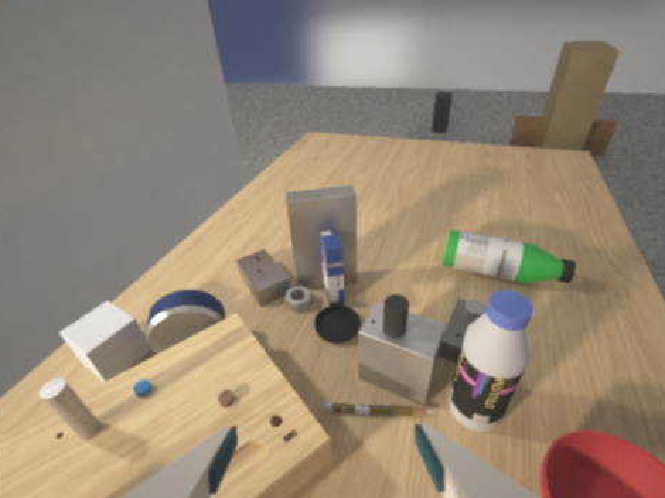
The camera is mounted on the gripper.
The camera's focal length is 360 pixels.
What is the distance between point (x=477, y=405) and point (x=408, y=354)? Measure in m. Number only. 0.072
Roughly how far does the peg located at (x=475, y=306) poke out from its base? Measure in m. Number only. 0.017
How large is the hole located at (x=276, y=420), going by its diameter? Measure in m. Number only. 0.011
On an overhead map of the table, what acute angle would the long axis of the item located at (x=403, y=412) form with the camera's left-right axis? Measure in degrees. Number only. 3
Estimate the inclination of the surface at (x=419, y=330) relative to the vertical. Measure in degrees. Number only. 90
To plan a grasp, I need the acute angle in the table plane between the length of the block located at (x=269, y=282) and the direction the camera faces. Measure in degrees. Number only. 31
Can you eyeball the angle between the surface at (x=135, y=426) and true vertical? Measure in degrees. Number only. 90
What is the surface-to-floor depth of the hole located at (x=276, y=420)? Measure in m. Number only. 0.018
